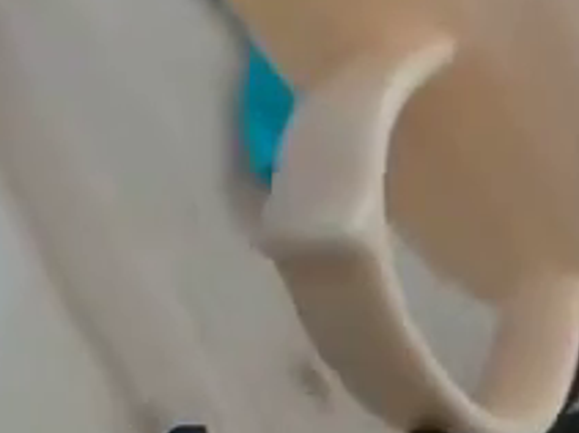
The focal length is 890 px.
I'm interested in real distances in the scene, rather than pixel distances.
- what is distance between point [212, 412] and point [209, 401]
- I'd say 5 millimeters.
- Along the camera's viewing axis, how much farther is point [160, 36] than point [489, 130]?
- It's 364 millimeters farther away.
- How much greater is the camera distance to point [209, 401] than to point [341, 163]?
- by 267 millimeters
